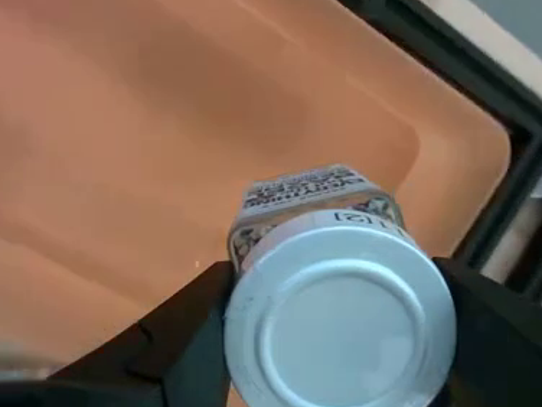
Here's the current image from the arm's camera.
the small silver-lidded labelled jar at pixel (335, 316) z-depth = 3.4 in.
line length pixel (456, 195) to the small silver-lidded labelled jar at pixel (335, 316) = 9.0 in.
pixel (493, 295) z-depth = 3.4 in.
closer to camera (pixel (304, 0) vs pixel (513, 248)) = Pixel (304, 0).
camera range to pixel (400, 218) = 4.3 in.
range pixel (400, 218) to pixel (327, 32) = 6.9 in.
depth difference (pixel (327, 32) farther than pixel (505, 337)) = 7.0 in.
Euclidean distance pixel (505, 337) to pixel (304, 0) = 8.5 in.
